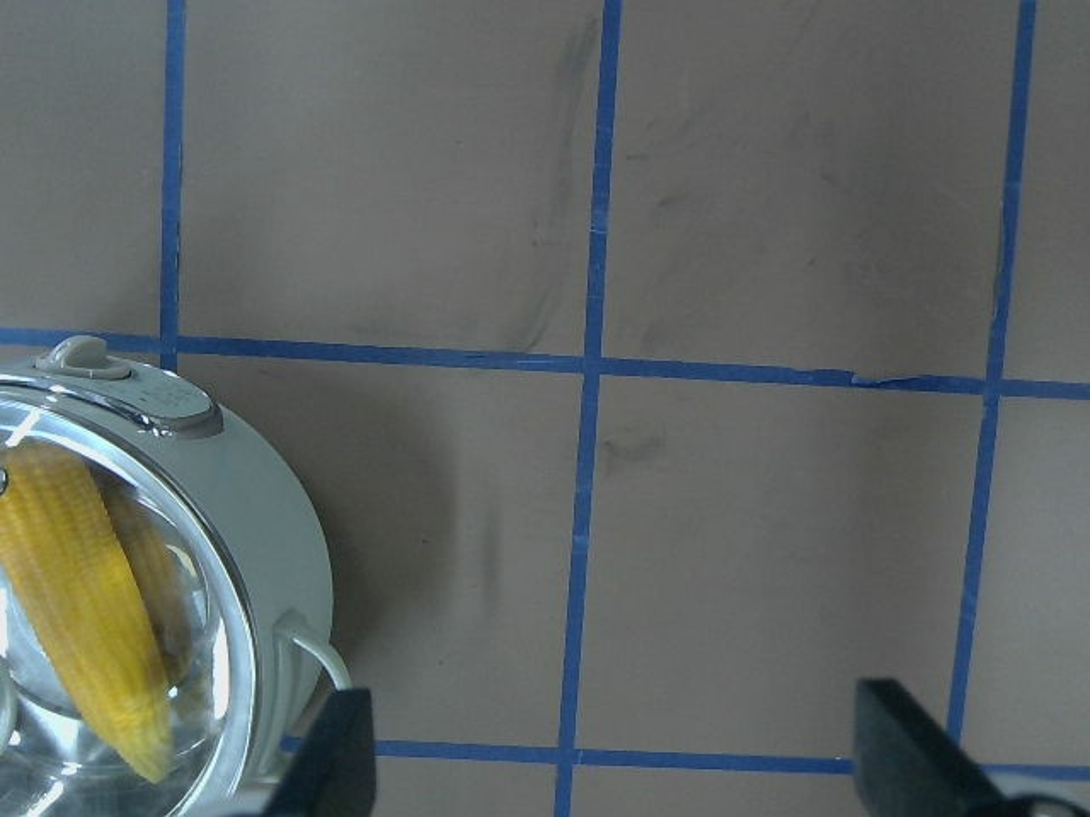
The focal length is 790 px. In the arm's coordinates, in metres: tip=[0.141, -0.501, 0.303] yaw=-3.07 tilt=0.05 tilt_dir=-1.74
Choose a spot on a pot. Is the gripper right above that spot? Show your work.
Pot: pixel (258, 513)
Going straight down, the gripper lands at: (565, 485)
Error right in the image ~ -0.149 m
Error up in the image ~ 0.002 m
Image right, in the arm's axes = (cos(yaw), sin(yaw)) = (cos(-3.07), sin(-3.07)) = (-0.997, -0.072)
Image up, in the arm's axes = (-sin(yaw), cos(yaw)) = (0.072, -0.997)
Move = error right * image right + error up * image up = -0.149 * (-0.997, -0.072) + 0.002 * (0.072, -0.997) = (0.149, 0.009) m
New position = tip + move = (0.141, -0.501) + (0.149, 0.009) = (0.290, -0.492) m
Length of the move = sqrt(0.149**2 + 0.009**2) = 0.149 m
Lined up (within 0.02 m)? 0.149 >= 0.02, so no
